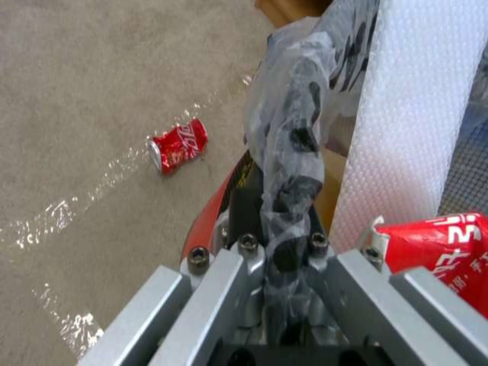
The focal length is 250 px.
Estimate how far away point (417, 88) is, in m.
0.118
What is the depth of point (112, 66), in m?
0.594
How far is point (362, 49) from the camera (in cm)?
10.8
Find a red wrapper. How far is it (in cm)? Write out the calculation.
Pixel: (180, 145)
Endpoints: (152, 159), (206, 134)
Apparent size = sqrt((206 - 152)^2 + (159 - 134)^2) = 60 px
Real size: about 12.4 cm
Depth = focal length * real size / apparent size = 250 * 12.4 / 60 = 51.7 cm
